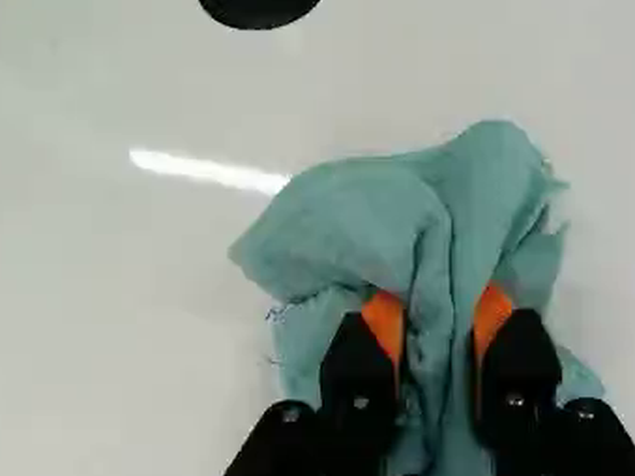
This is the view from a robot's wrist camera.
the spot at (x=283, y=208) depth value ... 18.5cm
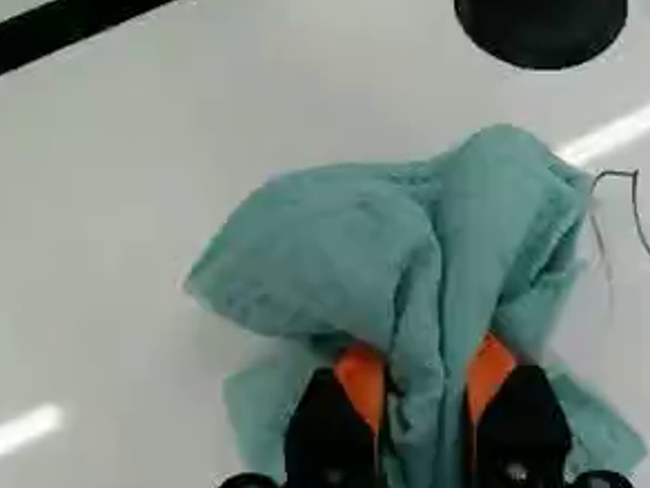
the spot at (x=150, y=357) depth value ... 23.3cm
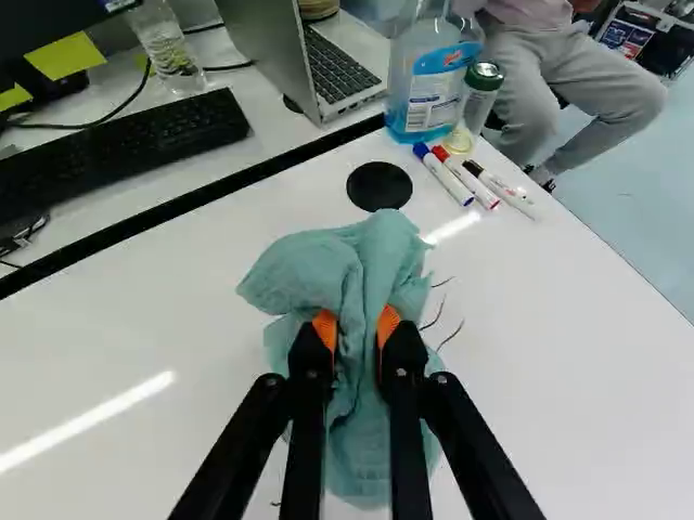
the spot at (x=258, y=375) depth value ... 25.4cm
